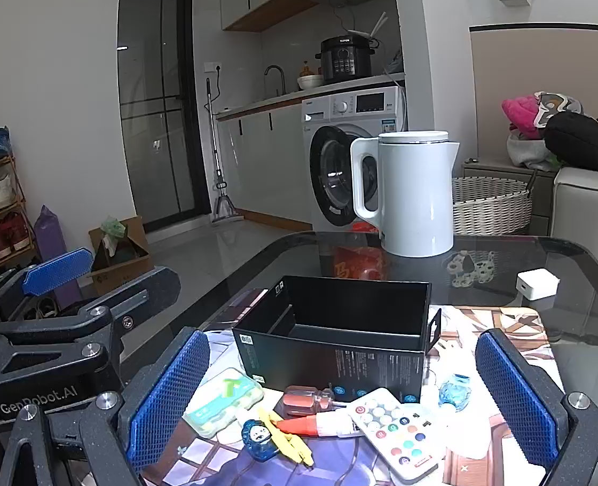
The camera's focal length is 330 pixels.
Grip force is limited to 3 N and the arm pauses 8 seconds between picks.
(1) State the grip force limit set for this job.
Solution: 3 N
(2) I want to know how far pixel column 128, row 134 is from the small white cube at column 537, row 284.
Solution: 264.4 cm
(3) the depth at the blue round trinket at column 259, row 439?
Solution: 23.4 cm
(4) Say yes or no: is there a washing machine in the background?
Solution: Yes, a front-loading washing machine stands under the counter.
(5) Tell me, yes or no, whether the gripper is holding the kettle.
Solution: No, it isn't.
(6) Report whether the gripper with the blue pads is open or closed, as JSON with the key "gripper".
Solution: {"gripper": "open"}
(7) What distance is there between pixel column 524, row 86 and the orange-tipped tube at column 322, row 427?
Solution: 175.2 cm
